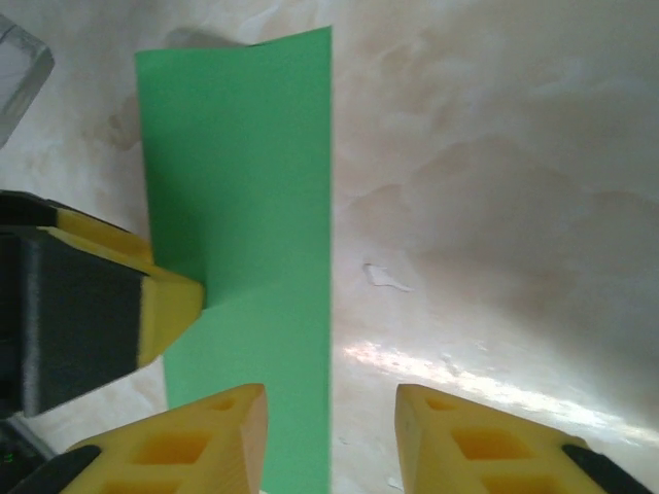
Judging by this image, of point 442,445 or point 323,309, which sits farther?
point 323,309

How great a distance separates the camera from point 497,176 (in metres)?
0.11

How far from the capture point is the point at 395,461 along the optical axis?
145 millimetres

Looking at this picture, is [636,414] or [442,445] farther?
[636,414]

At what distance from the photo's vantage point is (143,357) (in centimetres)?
14.7

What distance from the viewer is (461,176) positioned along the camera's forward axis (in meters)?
0.12

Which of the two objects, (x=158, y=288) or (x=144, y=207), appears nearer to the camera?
(x=158, y=288)

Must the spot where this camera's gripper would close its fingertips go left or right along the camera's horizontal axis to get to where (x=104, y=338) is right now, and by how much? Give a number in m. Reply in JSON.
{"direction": "left", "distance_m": 0.078}

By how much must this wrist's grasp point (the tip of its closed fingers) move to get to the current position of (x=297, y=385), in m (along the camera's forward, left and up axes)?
(0.075, 0.014, -0.020)

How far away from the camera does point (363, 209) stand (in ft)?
0.44

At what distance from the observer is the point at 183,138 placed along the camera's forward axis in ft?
0.61

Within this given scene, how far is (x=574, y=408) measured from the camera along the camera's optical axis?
0.352ft

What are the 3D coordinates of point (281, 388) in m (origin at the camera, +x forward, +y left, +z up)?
(0.174, 0.021, -0.059)

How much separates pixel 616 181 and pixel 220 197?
0.464 ft

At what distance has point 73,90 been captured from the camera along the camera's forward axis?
0.24 metres

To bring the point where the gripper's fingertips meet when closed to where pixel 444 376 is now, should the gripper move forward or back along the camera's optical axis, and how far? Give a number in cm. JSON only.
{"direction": "forward", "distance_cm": 3.5}

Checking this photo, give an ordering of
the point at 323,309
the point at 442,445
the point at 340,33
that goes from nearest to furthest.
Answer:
1. the point at 442,445
2. the point at 340,33
3. the point at 323,309

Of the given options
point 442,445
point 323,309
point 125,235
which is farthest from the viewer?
point 125,235

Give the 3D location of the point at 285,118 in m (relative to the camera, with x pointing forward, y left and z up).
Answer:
(0.149, 0.016, 0.049)

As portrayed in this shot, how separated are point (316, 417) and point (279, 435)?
2.7 cm

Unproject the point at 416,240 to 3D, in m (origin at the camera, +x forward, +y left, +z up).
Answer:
(0.126, -0.027, 0.003)

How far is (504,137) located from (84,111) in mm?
237

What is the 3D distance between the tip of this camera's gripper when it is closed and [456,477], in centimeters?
4.1

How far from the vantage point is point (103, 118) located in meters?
0.23

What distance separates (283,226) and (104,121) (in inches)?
5.62

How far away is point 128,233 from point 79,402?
0.20m

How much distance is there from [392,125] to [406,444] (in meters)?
0.09
